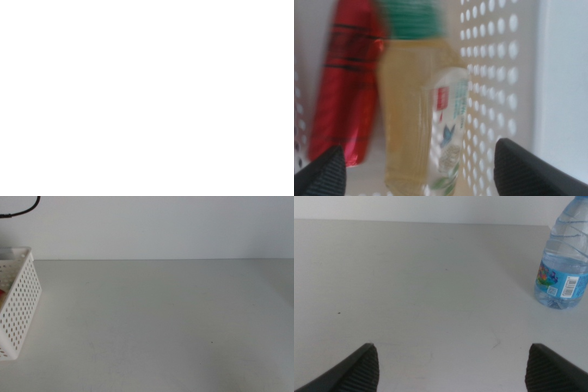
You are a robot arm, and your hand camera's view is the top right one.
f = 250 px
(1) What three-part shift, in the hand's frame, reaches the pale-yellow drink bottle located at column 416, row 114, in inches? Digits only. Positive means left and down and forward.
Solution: 0.1, -0.1, 2.0
